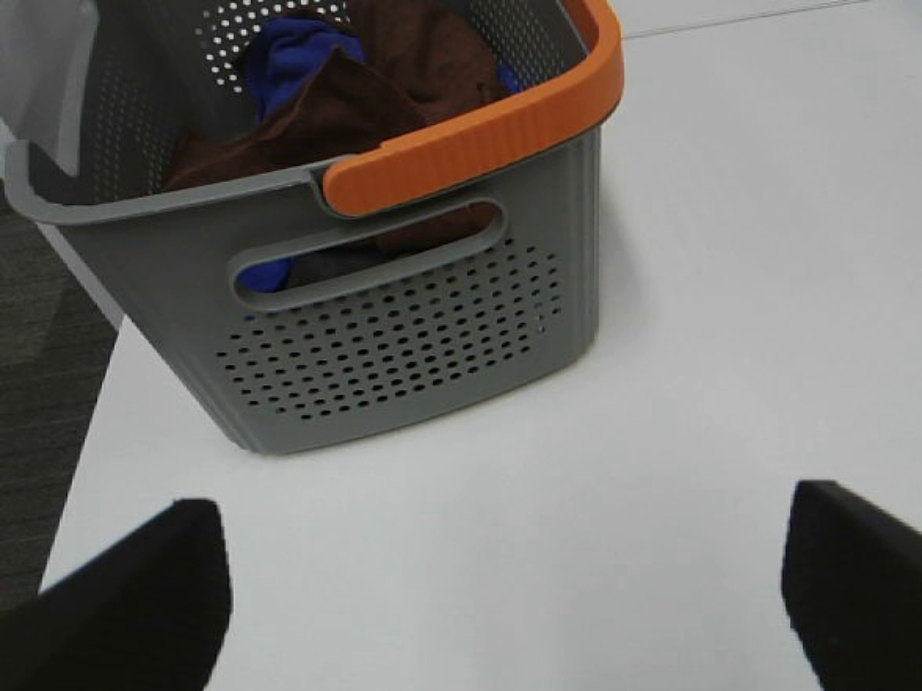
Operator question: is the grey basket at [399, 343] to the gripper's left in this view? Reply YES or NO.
YES
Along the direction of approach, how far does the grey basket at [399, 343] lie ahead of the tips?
Approx. 10.2 in
